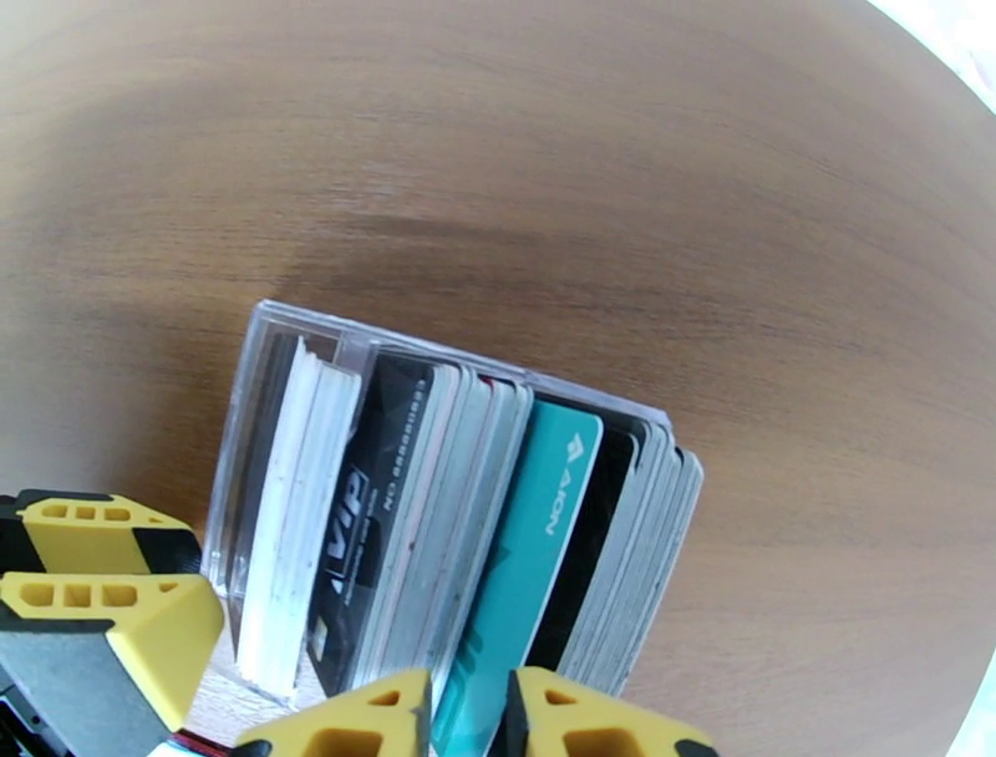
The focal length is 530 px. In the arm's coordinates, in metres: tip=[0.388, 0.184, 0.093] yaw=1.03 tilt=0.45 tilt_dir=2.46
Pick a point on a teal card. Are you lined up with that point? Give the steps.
Teal card: pixel (537, 549)
Spot straight below the gripper: (499, 654)
Gap right in the picture ≈ 0.007 m
Gap up in the picture ≈ 0.023 m
Picture right, in the arm's axes = (cos(yaw), sin(yaw)) = (cos(1.03), sin(1.03)) = (0.515, 0.857)
Picture up, in the arm's axes = (-sin(yaw), cos(yaw)) = (-0.857, 0.515)
Move = gap right × picture right + gap up × picture up = 0.007 × (0.515, 0.857) + 0.023 × (-0.857, 0.515) = (-0.016, 0.018) m
Goal = tip + move = (0.388, 0.184) + (-0.016, 0.018) = (0.372, 0.202) m
Distance to move = √((-0.016)² + 0.018²) = 0.024 m
Lined up (within 0.02 m)? 0.024 ≥ 0.02, so no
